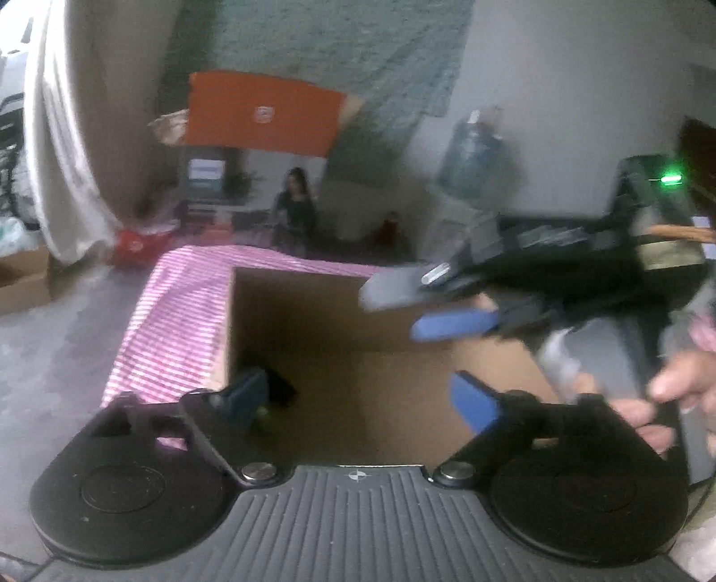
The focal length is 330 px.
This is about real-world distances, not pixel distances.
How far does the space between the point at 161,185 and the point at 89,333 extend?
30.91 inches

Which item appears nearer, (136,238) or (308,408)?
(308,408)

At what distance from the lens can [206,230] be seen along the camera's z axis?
95.6cm

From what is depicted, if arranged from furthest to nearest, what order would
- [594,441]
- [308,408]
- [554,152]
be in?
[554,152] → [308,408] → [594,441]

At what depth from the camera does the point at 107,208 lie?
86.0 centimetres

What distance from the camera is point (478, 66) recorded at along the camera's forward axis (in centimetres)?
132.8

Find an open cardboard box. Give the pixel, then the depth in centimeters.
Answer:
(322, 358), 39.5 centimeters

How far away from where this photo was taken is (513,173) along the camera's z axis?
1721 millimetres

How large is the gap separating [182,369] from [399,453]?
246 millimetres

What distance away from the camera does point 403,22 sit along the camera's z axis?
1167 mm

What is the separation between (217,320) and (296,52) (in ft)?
4.490

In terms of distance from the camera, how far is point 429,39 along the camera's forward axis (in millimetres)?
1235

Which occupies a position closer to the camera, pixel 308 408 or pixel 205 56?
pixel 308 408

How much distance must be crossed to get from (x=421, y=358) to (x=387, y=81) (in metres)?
1.414

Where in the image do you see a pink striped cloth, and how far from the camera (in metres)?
[179,322], 0.366 metres

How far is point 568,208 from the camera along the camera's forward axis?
1.921 meters

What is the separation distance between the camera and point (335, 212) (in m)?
1.692

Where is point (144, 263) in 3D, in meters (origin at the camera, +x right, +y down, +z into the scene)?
(-0.757, -0.105, 0.995)

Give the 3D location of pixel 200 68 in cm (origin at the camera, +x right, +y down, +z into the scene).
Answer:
(-71.7, -100.6, 112.6)
